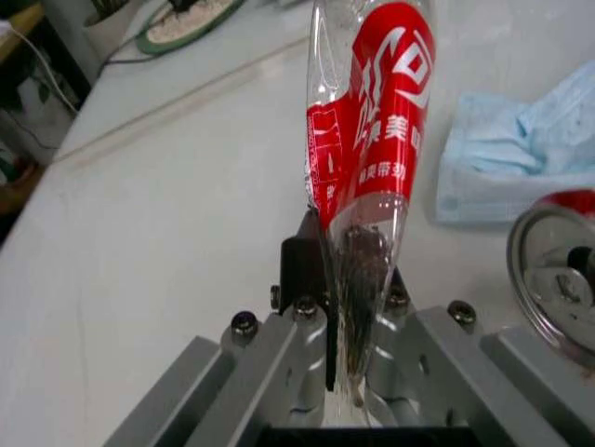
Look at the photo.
[request] Need the farther of the surface at [265, 394] and the pale blue face mask near [520, 150] from the camera. Answer in a sentence.
[reply] Between the surface at [265, 394] and the pale blue face mask near [520, 150], the greater distance from the camera belongs to the pale blue face mask near [520, 150].
[request] Need the farther of the surface at [118, 378] and the surface at [187, 119] from the camera. Answer in a sentence.
[reply] Between the surface at [118, 378] and the surface at [187, 119], the greater distance from the camera belongs to the surface at [187, 119].
[request] Need the farther of the surface at [205, 160] and the surface at [469, 296] from the camera. Answer in a sentence.
[reply] Between the surface at [205, 160] and the surface at [469, 296], the greater distance from the camera belongs to the surface at [205, 160].
